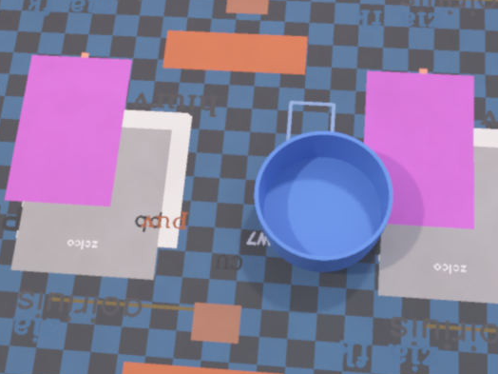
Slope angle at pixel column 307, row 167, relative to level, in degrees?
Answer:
0
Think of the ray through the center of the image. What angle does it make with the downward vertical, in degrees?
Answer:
22
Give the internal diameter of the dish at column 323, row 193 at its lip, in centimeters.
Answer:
7.5
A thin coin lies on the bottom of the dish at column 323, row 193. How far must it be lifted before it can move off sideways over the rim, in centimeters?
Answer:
2.9
